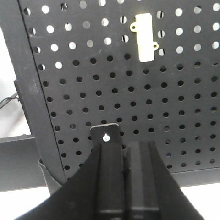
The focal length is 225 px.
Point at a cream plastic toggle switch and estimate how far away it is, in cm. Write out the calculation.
Position in the image: (144, 37)
Edge pixels: (139, 14), (149, 61)
Span in pixels = √((149 - 139)² + (61 - 14)²) = 48 px
Real span ≈ 3.9 cm
Distance from the camera = focal length · real span / span in pixels = 225 · 3.9 / 48 = 18.3 cm
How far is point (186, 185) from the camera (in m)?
0.256
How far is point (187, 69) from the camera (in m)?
0.204
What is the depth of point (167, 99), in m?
0.220
